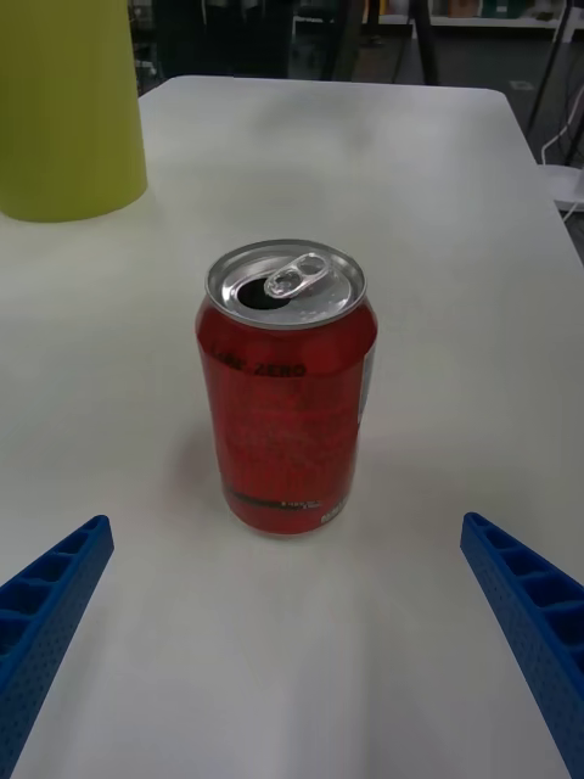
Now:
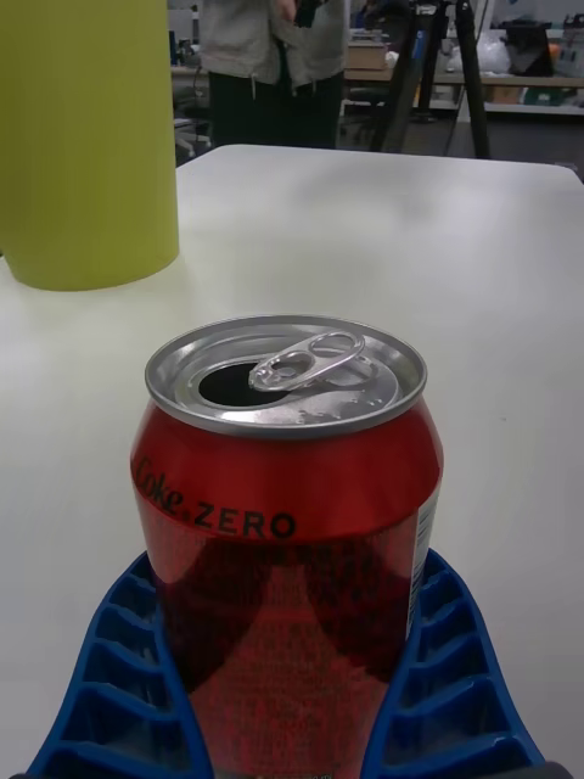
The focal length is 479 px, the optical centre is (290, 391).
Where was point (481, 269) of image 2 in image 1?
[416, 191]
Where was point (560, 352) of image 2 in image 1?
[472, 256]
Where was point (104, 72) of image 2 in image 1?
[75, 17]
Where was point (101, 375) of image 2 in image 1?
[101, 290]
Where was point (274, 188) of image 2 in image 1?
[230, 120]
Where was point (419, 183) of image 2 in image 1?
[366, 111]
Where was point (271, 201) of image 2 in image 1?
[229, 133]
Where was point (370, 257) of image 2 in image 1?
[321, 183]
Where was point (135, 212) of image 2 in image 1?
[110, 148]
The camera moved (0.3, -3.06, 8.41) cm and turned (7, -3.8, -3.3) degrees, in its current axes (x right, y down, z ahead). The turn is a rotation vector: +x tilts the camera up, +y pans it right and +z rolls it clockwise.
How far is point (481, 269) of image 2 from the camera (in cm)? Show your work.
In image 1: (416, 191)
Lens distortion: small
With the camera's turn undone = (416, 191) rotated by (-7, 3.8, 3.3) degrees = (454, 262)
Shift in x = 454 - 481 = -27 px
Pixels from centre = 454 - 290 = 164 px
Depth = (focal length × move right - pixels from centre × move ahead) / shift = (479 × 0.3 - 164 × 8.41) / (-27) = (143.7 - 1379.24) / (-27) = -1235.54 / (-27) = 45.8 cm
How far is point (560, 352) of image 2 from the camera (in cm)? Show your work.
In image 1: (472, 256)
Lens distortion: small
With the camera's turn undone = (472, 256) rotated by (-7, 3.8, 3.3) degrees = (510, 326)
Shift in x = 510 - 560 = -50 px
Pixels from centre = 510 - 290 = 220 px
Depth = (focal length × move right - pixels from centre × move ahead) / shift = (479 × 0.3 - 220 × 8.41) / (-50) = (143.7 - 1850.2) / (-50) = -1706.5 / (-50) = 34.1 cm
